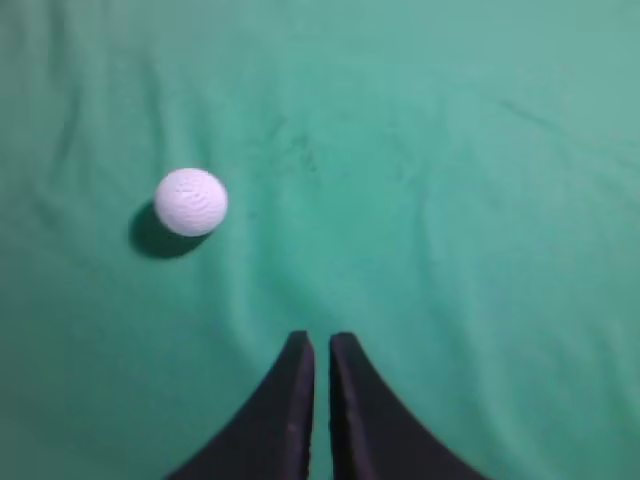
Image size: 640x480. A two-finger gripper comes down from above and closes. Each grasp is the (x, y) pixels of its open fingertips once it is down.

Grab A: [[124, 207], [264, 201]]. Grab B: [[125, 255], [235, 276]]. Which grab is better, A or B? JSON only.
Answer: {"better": "A", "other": "misses"}

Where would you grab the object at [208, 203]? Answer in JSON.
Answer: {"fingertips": [[149, 235], [240, 185]]}

